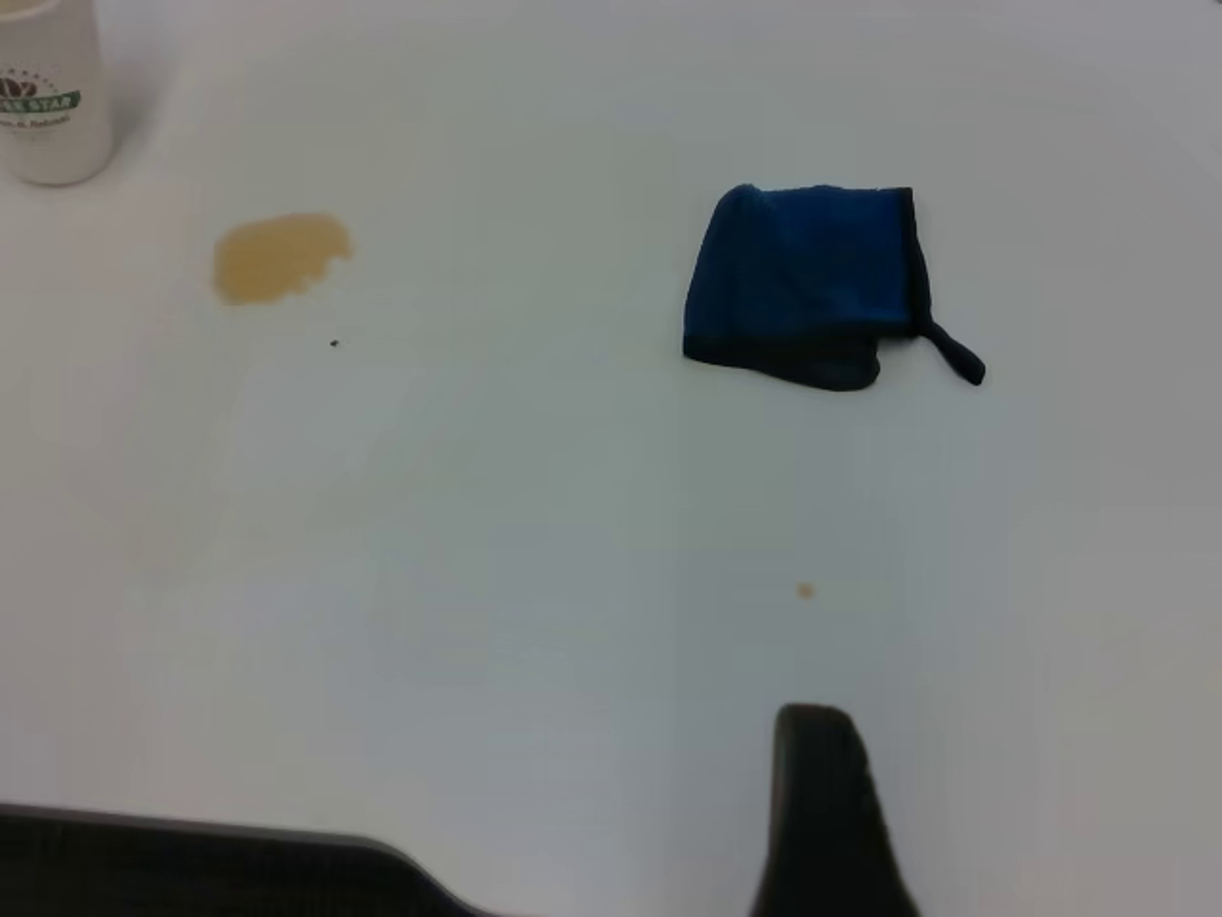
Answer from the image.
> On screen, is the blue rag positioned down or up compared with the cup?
Down.
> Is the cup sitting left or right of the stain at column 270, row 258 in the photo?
Left.
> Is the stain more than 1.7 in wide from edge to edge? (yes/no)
Yes.
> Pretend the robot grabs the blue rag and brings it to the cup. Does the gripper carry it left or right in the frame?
Left.
